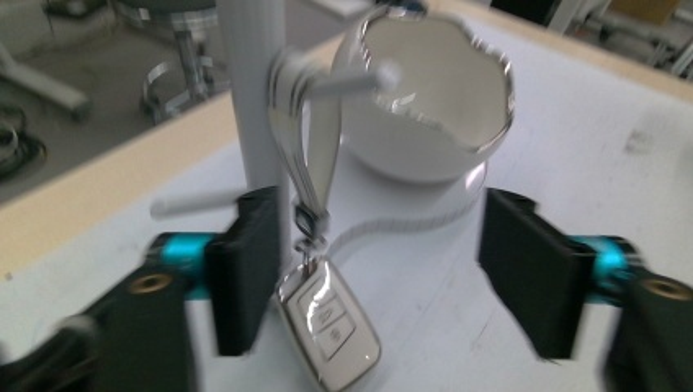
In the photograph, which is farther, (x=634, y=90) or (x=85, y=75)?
(x=85, y=75)

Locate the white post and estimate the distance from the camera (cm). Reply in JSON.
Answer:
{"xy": [252, 90], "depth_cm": 11.8}

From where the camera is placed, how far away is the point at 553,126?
0.370m

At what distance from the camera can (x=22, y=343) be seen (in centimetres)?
18.4

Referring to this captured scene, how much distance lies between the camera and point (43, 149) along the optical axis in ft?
3.573

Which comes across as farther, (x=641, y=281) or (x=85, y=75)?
(x=85, y=75)

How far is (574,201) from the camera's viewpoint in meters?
0.301

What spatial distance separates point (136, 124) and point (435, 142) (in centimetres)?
127.2

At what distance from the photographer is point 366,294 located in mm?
224

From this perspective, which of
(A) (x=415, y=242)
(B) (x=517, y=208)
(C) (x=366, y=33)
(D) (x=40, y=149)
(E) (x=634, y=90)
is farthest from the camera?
(D) (x=40, y=149)

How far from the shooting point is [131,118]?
4.008 ft

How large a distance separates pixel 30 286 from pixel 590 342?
0.339 m

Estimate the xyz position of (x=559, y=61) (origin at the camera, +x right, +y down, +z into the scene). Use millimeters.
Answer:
(285, -181, 470)

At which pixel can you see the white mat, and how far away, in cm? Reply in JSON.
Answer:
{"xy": [571, 164], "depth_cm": 33.2}

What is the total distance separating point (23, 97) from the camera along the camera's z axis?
1235 millimetres

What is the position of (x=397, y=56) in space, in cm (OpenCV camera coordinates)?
(4.0, -11.0, 27.7)

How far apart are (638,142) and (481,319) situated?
11.66 inches

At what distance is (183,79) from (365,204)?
4.280ft

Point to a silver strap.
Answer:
(308, 147)

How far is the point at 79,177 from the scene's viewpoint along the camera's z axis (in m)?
0.278
